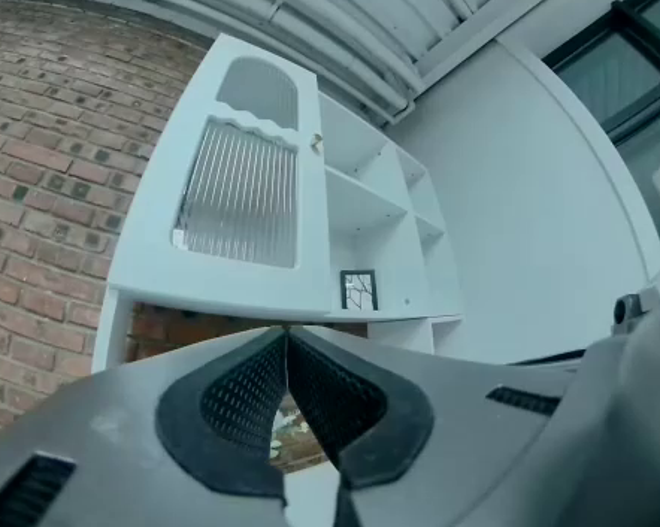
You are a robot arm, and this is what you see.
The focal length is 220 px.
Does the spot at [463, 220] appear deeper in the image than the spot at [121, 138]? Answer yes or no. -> Yes.
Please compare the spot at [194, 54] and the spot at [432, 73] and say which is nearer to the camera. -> The spot at [194, 54].
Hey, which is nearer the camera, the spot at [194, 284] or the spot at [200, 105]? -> The spot at [194, 284].
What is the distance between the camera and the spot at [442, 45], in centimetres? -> 109.3 cm.
